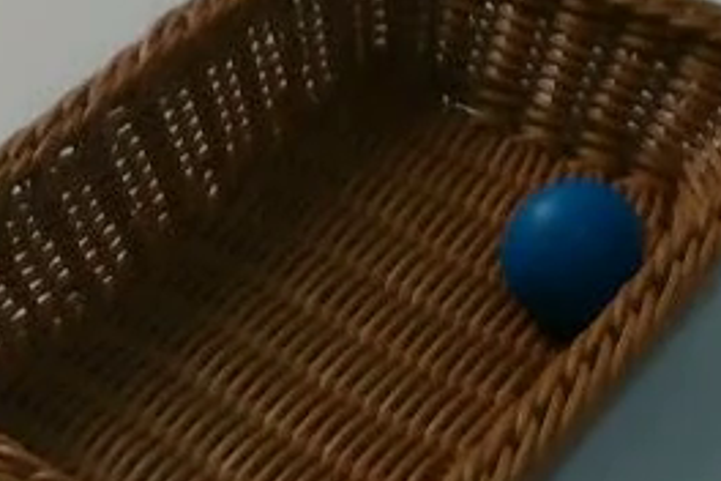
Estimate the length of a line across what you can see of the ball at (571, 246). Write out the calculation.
Physical span ≈ 4.6 cm
Endpoints: (516, 302), (624, 194)
Apparent span = √((624 − 516)² + (302 − 194)²) = 153 px
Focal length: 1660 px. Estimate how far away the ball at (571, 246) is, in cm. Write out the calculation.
Distance = focal length × physical span / apparent span = 1660 × 4.6 / 153 = 49.9 cm
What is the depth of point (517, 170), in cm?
58.2
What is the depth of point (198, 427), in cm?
50.8
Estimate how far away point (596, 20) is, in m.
0.557
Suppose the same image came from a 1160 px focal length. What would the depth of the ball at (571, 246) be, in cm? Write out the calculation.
Distance = focal length × physical span / apparent span = 1160 × 4.6 / 153 = 34.9 cm
